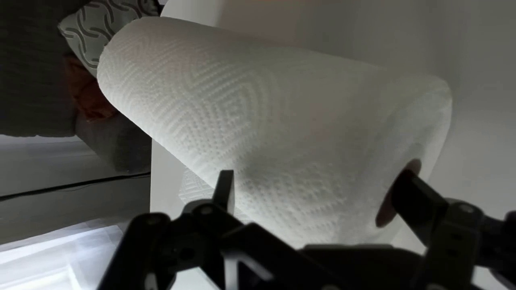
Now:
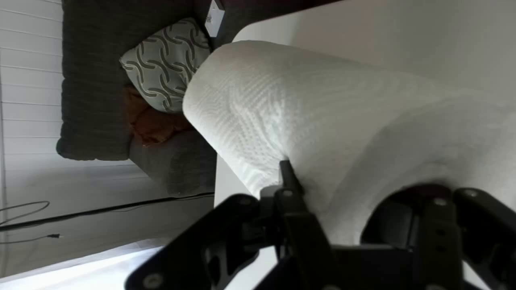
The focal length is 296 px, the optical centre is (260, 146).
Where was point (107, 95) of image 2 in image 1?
[46, 65]
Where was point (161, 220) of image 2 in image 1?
[115, 198]
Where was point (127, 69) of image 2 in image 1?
[67, 37]
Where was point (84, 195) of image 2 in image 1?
[26, 174]
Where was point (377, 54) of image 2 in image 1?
[291, 28]
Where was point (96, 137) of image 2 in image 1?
[35, 111]
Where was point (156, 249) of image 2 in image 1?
[106, 228]
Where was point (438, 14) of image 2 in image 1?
out of view
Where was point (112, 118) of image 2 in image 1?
[53, 90]
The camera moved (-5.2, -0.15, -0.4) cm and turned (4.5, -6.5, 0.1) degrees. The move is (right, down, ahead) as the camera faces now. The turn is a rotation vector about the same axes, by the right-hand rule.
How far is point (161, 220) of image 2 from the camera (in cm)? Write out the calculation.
Match in image 1: (115, 198)
Lens distortion: small
With the camera's turn undone = (115, 198) rotated by (-4.5, 6.5, -0.1) degrees = (153, 220)
Disparity in x = 153 - 161 = -8 px, too small to triangulate
Depth ≈ 184.7 cm
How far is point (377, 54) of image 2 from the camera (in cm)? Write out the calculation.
Match in image 1: (291, 28)
Lens distortion: small
With the camera's turn undone = (291, 28) rotated by (-4.5, 6.5, -0.1) degrees = (324, 52)
Disparity in x = 324 - 377 = -53 px
Pixels from centre = 324 - 260 = 64 px
Depth = (focal length * move right - pixels from centre * move ahead) / disparity = (296 * (-5.2) - 64 * (-0.4)) / (-53) = (-1539.2 - (-25.6)) / (-53) = -1513.6 / (-53) = 28.6 cm
